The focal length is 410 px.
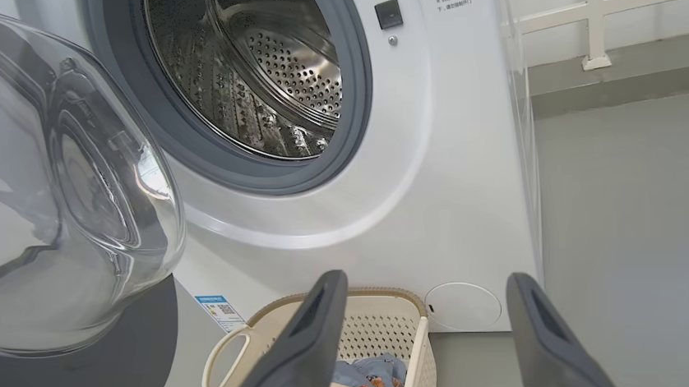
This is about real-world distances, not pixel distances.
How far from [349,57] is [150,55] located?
263 mm

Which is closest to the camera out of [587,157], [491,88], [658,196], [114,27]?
[491,88]

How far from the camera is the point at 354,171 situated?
47.5 centimetres

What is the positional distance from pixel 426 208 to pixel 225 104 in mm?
317

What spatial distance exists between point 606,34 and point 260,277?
1.046 metres

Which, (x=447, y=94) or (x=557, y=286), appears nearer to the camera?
(x=447, y=94)

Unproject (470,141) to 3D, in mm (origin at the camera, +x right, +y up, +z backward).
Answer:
(121, 50, -380)

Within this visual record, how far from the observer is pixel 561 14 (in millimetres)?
959

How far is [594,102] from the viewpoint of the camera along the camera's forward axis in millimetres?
940

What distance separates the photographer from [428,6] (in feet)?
1.084

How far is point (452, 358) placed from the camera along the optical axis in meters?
0.543

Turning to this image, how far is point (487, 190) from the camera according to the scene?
1.320 ft

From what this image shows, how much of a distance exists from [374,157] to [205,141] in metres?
0.227

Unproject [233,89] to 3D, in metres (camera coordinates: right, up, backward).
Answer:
(-0.153, 0.144, -0.607)

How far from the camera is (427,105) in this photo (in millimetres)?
389

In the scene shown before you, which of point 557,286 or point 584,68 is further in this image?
point 584,68

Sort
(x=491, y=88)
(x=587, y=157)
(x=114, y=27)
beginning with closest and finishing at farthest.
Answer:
(x=491, y=88)
(x=114, y=27)
(x=587, y=157)

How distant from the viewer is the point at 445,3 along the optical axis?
1.065 feet

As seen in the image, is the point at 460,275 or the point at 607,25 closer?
the point at 460,275

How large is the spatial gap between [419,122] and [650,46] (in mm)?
973

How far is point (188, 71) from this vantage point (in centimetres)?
55.8

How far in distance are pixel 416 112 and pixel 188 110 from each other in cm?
30.4

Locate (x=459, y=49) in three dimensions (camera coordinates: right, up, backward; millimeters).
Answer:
(97, 122, -340)
